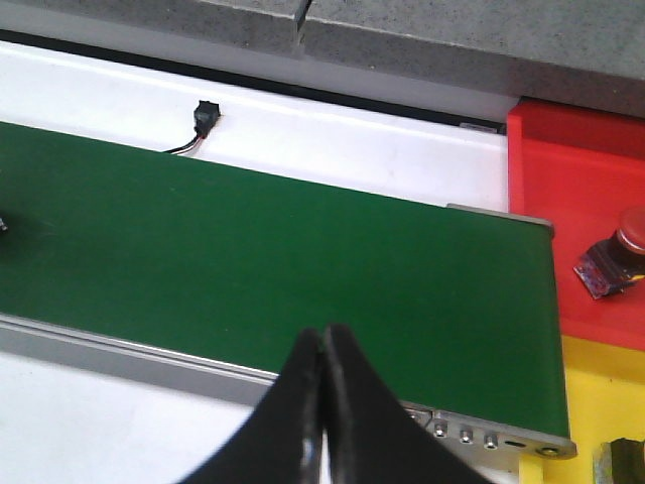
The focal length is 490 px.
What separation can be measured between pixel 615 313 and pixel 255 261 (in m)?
0.290

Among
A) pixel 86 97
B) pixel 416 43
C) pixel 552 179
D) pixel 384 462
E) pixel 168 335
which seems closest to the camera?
pixel 384 462

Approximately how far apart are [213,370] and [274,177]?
0.147 meters

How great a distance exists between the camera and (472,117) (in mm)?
522

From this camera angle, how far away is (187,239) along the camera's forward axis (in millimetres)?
336

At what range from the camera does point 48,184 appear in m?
0.355

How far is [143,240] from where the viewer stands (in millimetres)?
333

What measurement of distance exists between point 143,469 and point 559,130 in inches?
18.33

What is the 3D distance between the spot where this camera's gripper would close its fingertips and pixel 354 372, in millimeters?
28

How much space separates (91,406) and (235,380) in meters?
0.113

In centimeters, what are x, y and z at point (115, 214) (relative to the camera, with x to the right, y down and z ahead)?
(-14.0, -1.1, 34.4)

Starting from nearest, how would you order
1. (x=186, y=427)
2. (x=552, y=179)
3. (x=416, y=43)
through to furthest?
(x=186, y=427)
(x=416, y=43)
(x=552, y=179)

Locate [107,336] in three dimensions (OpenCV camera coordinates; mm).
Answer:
(-124, 62, 293)

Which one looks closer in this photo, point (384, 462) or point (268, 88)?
point (384, 462)

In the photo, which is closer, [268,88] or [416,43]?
[416,43]

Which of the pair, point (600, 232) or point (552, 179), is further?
point (552, 179)

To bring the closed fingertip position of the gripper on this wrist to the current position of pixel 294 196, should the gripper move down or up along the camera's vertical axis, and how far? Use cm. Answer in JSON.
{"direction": "up", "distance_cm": 5.7}

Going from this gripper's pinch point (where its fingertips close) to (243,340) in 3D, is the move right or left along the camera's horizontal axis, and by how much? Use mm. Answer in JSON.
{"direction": "left", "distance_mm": 48}

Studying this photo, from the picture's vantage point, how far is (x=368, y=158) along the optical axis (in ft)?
1.594

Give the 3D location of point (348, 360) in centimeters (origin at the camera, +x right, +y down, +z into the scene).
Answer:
(0.5, 2.5, 9.4)

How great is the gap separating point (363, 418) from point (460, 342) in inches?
9.64

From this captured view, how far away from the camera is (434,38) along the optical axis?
44.7 cm

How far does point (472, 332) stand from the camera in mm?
308

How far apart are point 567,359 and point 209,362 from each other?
257mm

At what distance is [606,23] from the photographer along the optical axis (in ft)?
1.571

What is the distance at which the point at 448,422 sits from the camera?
27.8 centimetres

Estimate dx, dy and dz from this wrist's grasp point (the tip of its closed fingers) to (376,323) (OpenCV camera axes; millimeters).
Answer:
(32, 26, 191)
